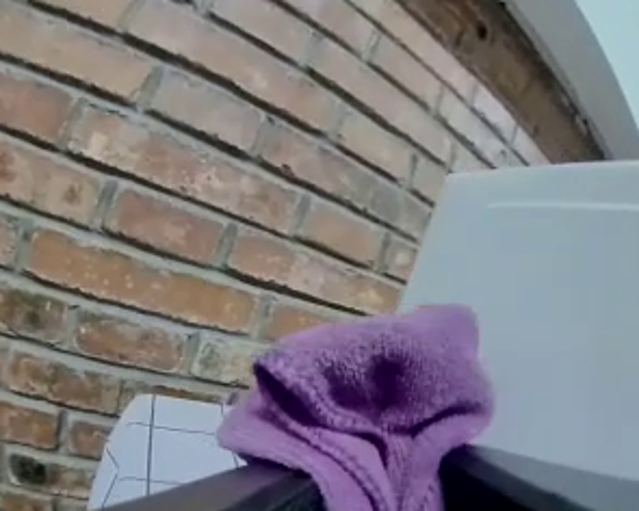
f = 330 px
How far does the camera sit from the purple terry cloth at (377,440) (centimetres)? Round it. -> approx. 8 cm
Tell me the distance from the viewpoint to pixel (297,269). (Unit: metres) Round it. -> approx. 0.37 m
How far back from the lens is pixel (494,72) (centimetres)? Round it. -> approx. 47 cm
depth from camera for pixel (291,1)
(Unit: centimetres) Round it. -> approx. 33 cm
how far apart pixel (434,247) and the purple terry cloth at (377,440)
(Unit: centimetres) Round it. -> approx. 14 cm
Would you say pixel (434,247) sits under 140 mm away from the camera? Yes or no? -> no
